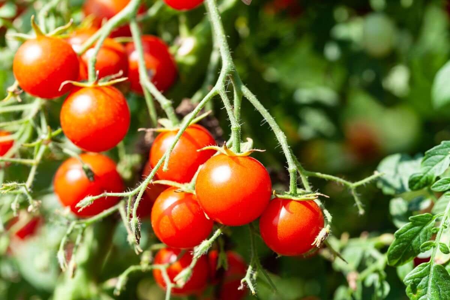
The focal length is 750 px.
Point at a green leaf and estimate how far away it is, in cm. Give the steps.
Location: (410, 239)
Edge pixels: (389, 265), (430, 213)
Size in pixels = √((430 - 389)² + (265 - 213)²) = 66 px
Physical size ≈ 2.6 cm
Depth = focal length × physical size / size in pixels = 750 × 2.6 / 66 = 29.5 cm
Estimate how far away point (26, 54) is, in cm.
31.8
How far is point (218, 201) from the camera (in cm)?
28.4
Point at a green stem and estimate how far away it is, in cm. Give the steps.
Location: (281, 140)
Edge pixels: (209, 0), (306, 189)
Size in pixels = √((306 - 209)² + (189 - 0)²) = 212 px
Physical size ≈ 8.5 cm
Depth = focal length × physical size / size in pixels = 750 × 8.5 / 212 = 30.1 cm
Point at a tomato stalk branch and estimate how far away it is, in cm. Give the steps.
Location: (147, 81)
Edge pixels: (130, 20), (173, 124)
Size in pixels = √((173 - 130)² + (124 - 20)²) = 113 px
Physical size ≈ 5.1 cm
Depth = focal length × physical size / size in pixels = 750 × 5.1 / 113 = 33.8 cm
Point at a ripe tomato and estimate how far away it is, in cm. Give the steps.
Location: (233, 189)
Edge pixels: (195, 183), (270, 195)
Size in pixels = √((270 - 195)² + (195 - 183)²) = 76 px
Physical size ≈ 2.9 cm
Depth = focal length × physical size / size in pixels = 750 × 2.9 / 76 = 28.6 cm
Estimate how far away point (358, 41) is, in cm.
49.9
